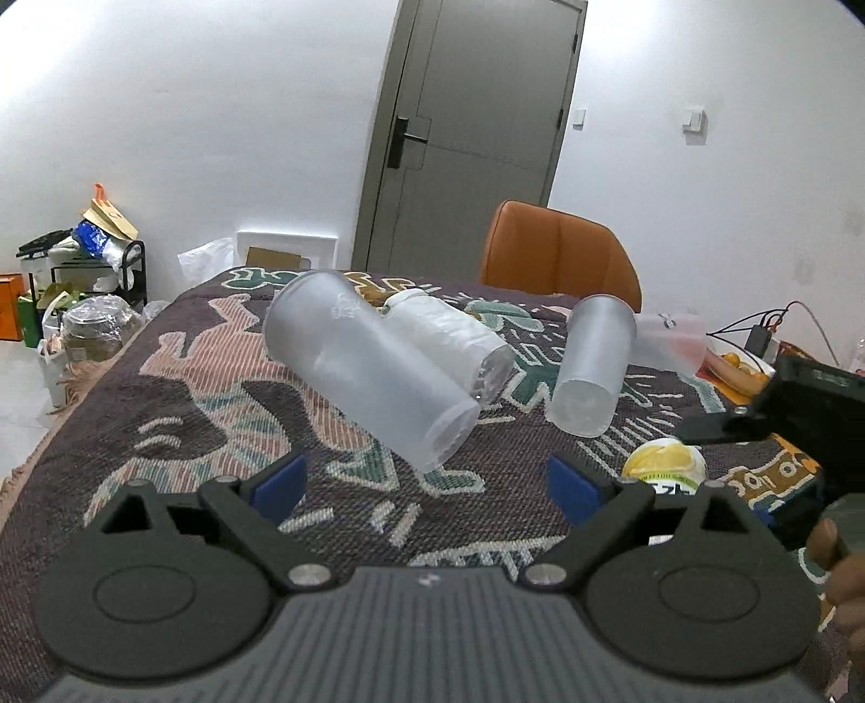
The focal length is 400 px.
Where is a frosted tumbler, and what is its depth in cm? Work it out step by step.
Location: (323, 330)
Edge pixels: (335, 405), (399, 337)
Span in pixels = sqrt((399 - 335)**2 + (405 - 337)**2) = 93 px
Real span ~ 6.2 cm
Distance = focal length * real span / span in pixels = 400 * 6.2 / 93 = 26.7 cm
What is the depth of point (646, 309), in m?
1.189
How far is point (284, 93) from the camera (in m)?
1.290
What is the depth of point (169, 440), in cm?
20.7
